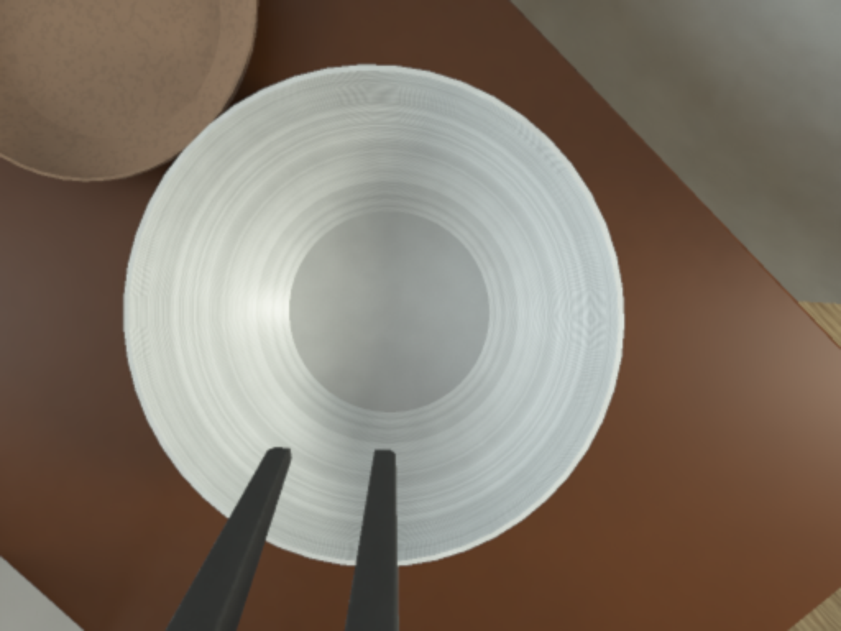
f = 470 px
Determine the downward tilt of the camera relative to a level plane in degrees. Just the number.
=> 85
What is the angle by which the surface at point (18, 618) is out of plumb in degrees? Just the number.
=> 0
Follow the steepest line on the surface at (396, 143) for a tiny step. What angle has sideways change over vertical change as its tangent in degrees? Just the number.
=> 35
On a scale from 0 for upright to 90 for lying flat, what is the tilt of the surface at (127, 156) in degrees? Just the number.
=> 66
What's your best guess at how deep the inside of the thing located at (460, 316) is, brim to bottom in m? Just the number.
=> 0.057
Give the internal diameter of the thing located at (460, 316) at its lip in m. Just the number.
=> 0.160
